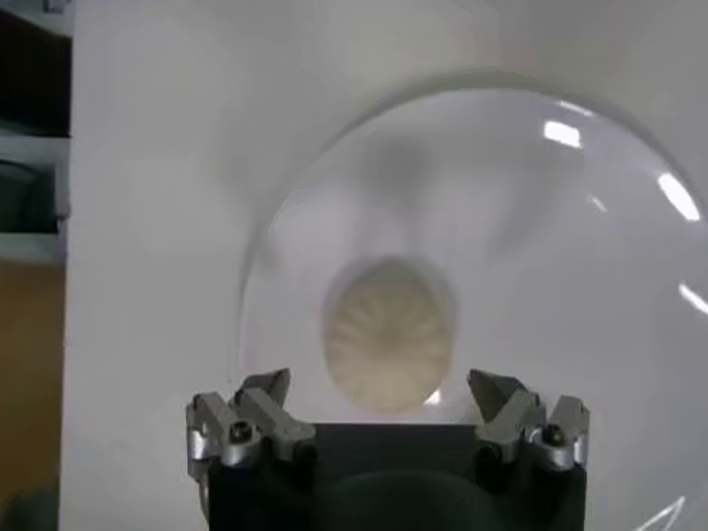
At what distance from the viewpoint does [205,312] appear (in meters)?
0.320

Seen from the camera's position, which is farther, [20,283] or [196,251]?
[20,283]

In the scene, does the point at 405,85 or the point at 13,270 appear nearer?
the point at 405,85

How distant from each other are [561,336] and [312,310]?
168 mm

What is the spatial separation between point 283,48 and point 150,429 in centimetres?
27.1

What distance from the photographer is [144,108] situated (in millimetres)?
323

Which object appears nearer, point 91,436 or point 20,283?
point 91,436

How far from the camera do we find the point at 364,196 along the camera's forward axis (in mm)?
313

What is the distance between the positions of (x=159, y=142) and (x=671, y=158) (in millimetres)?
351

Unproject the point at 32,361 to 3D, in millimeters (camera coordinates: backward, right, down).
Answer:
(-955, -644, 192)

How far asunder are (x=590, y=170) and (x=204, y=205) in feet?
0.836

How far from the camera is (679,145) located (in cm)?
32.8

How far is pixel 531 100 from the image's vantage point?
0.971 ft

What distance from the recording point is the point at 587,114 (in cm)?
29.6

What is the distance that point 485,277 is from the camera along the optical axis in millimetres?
319

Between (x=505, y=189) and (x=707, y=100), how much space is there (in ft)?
0.526

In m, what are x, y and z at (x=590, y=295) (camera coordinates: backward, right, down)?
(-0.319, 0.159, 0.020)

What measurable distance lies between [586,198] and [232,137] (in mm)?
239

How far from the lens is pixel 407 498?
125 mm

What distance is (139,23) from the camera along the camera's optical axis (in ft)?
1.064

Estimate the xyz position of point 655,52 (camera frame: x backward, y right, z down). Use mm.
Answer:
(-329, 210, -148)
